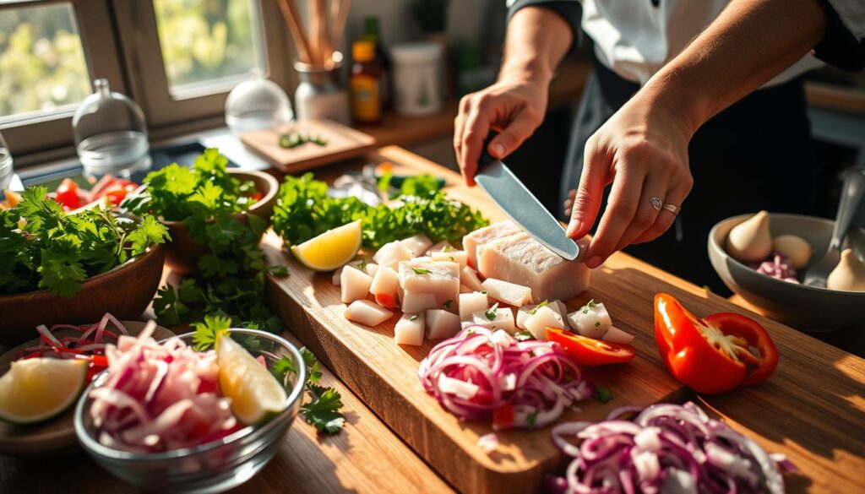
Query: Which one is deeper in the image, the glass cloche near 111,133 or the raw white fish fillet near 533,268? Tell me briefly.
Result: The glass cloche is deeper.
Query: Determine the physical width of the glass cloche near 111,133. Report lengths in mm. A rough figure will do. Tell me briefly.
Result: Something like 121 millimetres.
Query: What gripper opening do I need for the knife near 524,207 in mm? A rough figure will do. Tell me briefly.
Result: That'd be about 30 millimetres.
